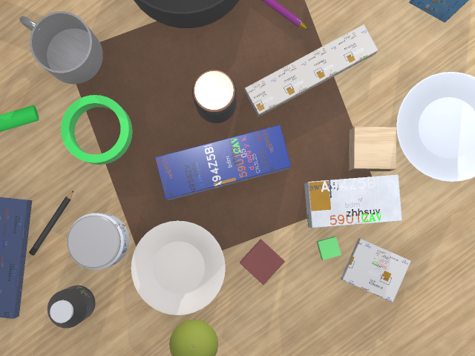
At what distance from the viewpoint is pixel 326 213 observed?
4.409 ft

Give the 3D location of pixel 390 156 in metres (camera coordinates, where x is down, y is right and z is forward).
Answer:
(-0.032, 0.222, 1.366)

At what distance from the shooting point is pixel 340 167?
1427mm

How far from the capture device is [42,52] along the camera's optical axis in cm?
139.8

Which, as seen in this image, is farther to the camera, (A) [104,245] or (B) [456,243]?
(B) [456,243]

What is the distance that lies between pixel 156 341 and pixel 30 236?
248 mm

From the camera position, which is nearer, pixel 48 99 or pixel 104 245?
pixel 104 245

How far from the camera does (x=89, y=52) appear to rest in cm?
132.4

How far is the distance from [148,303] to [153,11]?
0.430 meters

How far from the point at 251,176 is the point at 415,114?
275mm

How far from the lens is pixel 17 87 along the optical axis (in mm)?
1432

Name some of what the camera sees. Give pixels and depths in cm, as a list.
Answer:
- box (223, 162): 135.4 cm
- bottle (70, 306): 128.6 cm

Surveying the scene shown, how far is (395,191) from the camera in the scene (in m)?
1.345

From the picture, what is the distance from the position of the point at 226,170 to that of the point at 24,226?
0.313 m

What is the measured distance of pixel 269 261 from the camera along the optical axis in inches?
54.08

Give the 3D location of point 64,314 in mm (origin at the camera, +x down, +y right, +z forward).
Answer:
(186, -236, 1284)

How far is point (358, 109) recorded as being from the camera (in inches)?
56.33
